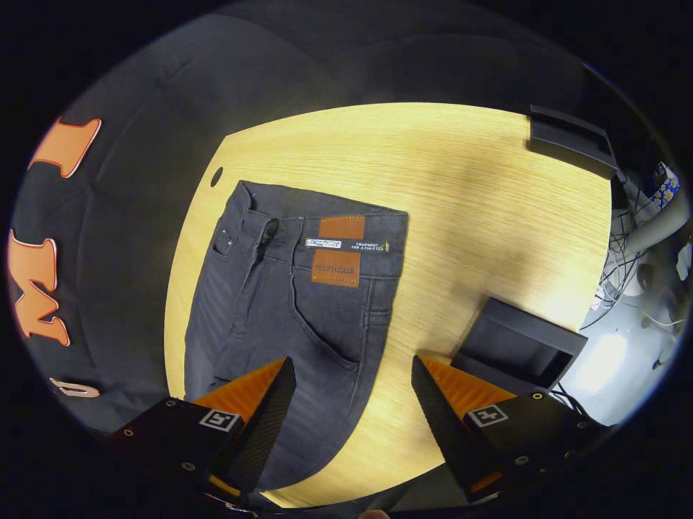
[request] If I'm looking through this camera, how far away is the spot at (478, 304)?
[reply] 13.6 centimeters
[request] Please report the distance between the lens and the spot at (165, 210).
[reply] 45.9 centimeters
[request] Determine whether the spot at (338, 190) is located at a distance greater than 10 centimeters from the camera.
[reply] yes
[request] whether the spot at (375, 363) is farther from the viewer than the spot at (343, 238)
[reply] no
[request] i need the depth for the spot at (395, 288)
[reply] 17.0 centimeters
[request] What is the distance between the camera and the spot at (185, 209)?
[reply] 51.2 centimeters
